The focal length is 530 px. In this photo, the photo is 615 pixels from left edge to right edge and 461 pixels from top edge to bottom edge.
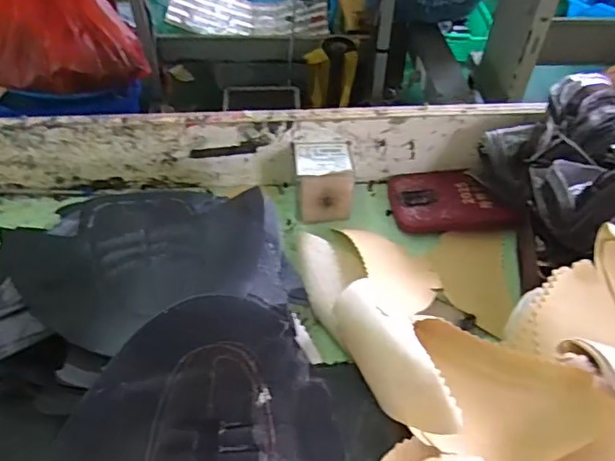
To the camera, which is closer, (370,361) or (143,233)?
(370,361)

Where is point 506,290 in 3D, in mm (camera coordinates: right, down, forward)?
(175, 53, 465)

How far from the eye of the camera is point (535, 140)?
1.520 feet

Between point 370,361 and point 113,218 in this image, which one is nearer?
point 370,361

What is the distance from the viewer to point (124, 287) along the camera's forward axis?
376 millimetres

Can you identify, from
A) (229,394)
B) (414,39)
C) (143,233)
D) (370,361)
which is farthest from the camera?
(414,39)

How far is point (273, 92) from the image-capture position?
72.31 inches

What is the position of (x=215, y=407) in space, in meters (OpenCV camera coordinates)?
(-0.056, 0.109, 0.328)

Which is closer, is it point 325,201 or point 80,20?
point 325,201

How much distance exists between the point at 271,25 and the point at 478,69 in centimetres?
79.5

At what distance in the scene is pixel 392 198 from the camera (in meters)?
0.534

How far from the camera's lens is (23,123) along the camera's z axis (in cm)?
49.0

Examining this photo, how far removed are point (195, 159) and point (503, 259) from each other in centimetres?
31.0

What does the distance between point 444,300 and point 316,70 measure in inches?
60.54

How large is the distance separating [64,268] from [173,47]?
1.710 m

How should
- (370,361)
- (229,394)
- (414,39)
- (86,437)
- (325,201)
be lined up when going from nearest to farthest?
(86,437)
(229,394)
(370,361)
(325,201)
(414,39)

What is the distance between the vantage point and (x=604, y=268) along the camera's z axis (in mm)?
405

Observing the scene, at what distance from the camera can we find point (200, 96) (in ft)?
7.180

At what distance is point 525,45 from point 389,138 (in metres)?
1.301

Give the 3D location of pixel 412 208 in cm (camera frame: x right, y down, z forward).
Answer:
(10.2, -2.2, 51.5)

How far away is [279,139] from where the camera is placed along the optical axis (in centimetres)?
51.0

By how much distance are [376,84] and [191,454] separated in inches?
67.17

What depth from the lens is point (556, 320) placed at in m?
0.367
